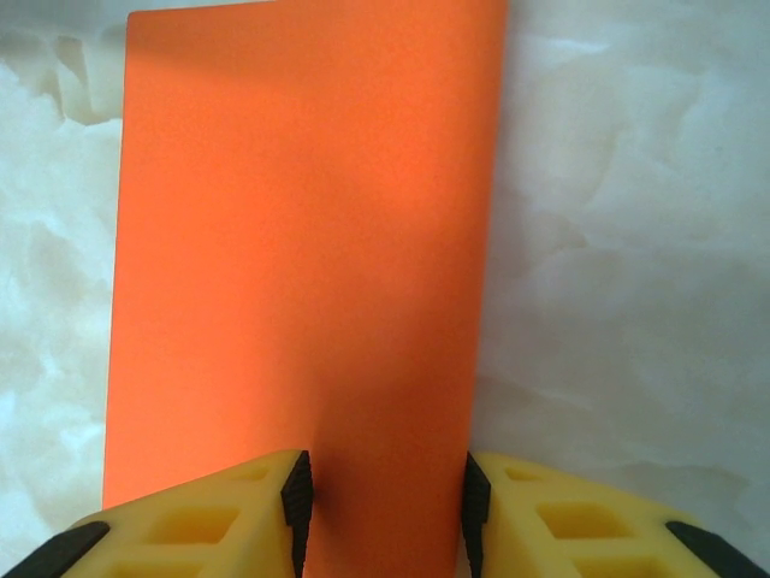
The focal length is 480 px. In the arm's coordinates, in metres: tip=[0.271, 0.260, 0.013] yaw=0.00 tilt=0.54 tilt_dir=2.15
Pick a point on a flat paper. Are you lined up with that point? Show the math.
Flat paper: at (302, 230)
Going straight down, the gripper lands at: (388, 473)
Gap right in the picture ≈ -0.018 m
Gap up in the picture ≈ 0.048 m
Picture right, in the arm's axes = (cos(yaw), sin(yaw)) = (cos(0.00), sin(0.00)) = (1.000, 0.000)
Picture up, in the arm's axes = (-sin(yaw), cos(yaw)) = (0.000, 1.000)
Move = gap right × picture right + gap up × picture up = -0.018 × (1.000, 0.000) + 0.048 × (0.000, 1.000) = (-0.018, 0.048) m
Target = tip + move = (0.271, 0.260) + (-0.018, 0.048) = (0.253, 0.308) m
Length of the move = √((-0.018)² + 0.048²) = 0.051 m
Lined up (within 0.02 m)? 0.051 ≥ 0.02, so no
